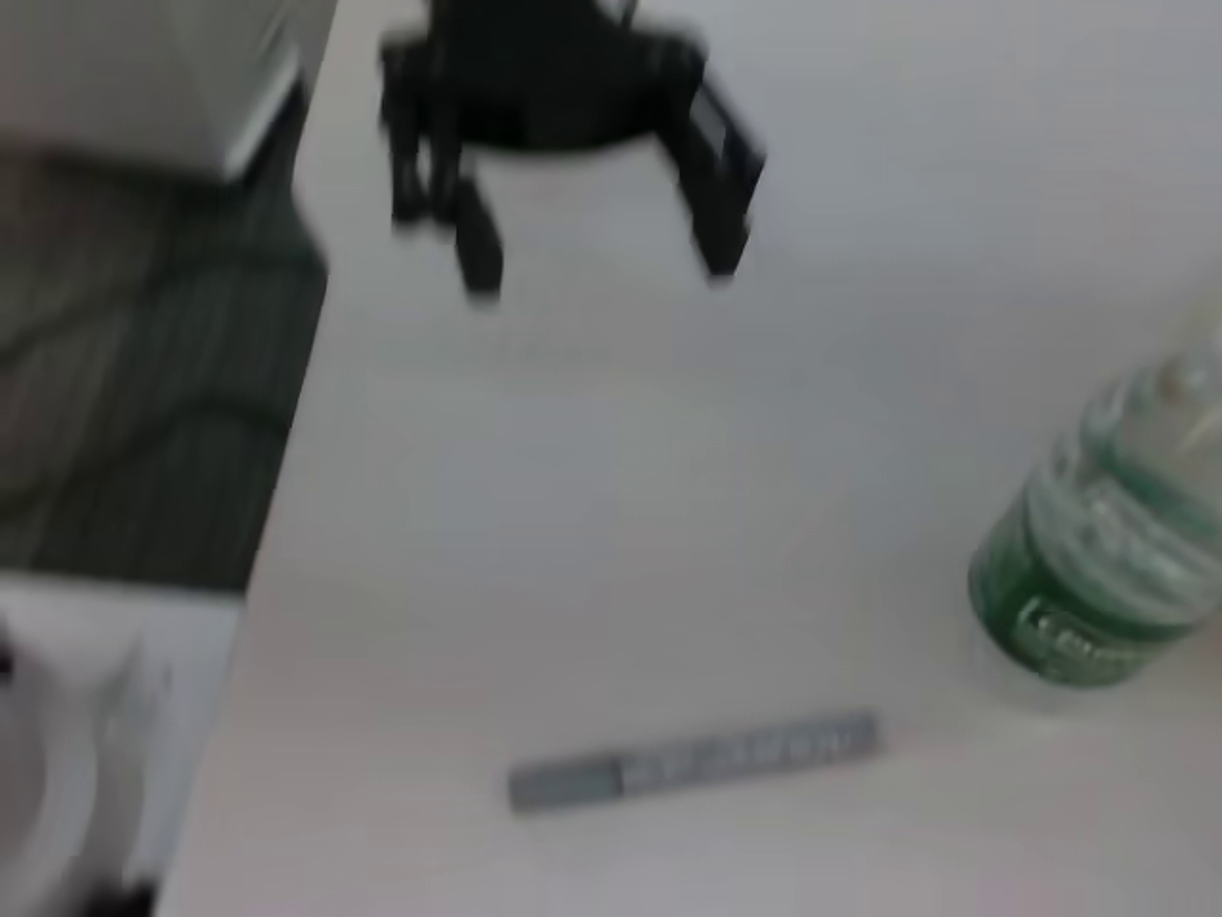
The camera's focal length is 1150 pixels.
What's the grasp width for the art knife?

0.014 m

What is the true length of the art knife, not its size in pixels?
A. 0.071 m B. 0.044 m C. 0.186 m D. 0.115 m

D

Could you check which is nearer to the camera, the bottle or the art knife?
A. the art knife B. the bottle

B

